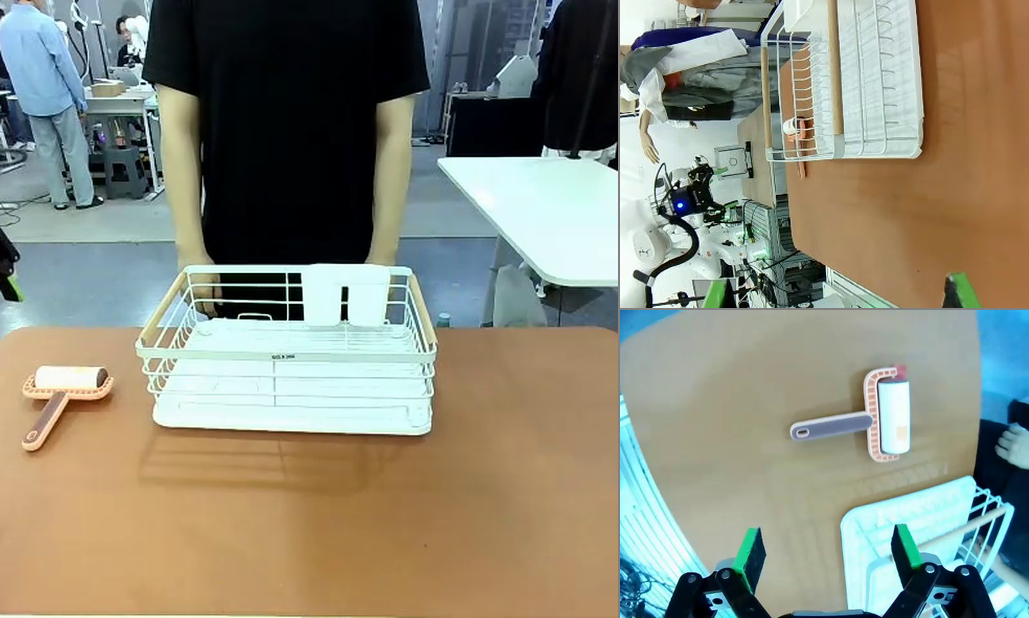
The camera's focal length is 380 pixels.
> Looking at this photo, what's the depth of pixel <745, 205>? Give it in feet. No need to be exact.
About 10 ft.
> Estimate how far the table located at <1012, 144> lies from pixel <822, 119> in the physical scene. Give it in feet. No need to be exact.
About 2 ft.
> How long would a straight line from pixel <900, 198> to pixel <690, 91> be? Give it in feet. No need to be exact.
About 5 ft.
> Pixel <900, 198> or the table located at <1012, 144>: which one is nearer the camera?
The table located at <1012, 144>.
